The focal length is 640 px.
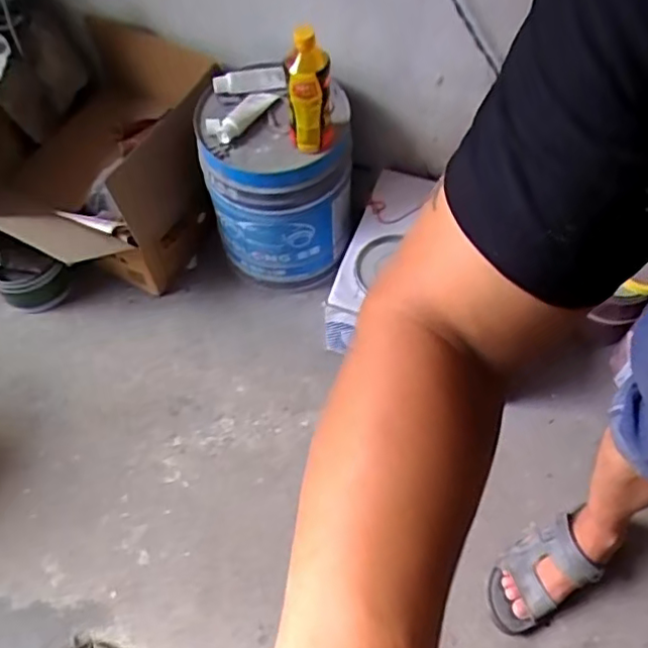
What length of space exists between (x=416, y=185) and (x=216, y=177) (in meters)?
0.407

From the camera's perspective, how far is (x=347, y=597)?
0.786ft

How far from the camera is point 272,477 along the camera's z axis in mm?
1109

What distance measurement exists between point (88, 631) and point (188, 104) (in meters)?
0.842

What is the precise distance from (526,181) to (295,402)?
0.962 meters

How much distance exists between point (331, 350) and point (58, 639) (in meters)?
0.642

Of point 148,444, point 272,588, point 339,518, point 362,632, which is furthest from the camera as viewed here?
point 148,444

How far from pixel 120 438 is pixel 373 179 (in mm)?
688

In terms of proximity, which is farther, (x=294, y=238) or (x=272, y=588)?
(x=294, y=238)

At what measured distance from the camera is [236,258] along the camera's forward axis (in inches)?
48.49

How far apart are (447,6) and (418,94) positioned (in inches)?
5.87

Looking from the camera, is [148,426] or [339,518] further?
[148,426]

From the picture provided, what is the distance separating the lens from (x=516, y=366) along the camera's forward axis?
0.330 metres

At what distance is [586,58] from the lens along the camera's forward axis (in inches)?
9.42

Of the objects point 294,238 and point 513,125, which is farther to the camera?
point 294,238

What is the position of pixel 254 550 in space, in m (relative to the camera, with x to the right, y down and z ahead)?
(-0.112, 0.367, 1.033)

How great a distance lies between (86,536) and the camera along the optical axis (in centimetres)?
105.5

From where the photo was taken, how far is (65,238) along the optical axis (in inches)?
42.43

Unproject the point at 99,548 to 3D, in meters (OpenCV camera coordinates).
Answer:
(-0.366, 0.366, 1.042)

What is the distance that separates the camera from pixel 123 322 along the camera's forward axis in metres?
1.276

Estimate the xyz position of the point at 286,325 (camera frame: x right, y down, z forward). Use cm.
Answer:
(-7.3, 0.3, 123.8)

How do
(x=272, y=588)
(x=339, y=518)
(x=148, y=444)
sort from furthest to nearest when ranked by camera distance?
1. (x=148, y=444)
2. (x=272, y=588)
3. (x=339, y=518)

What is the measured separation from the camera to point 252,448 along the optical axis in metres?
1.136
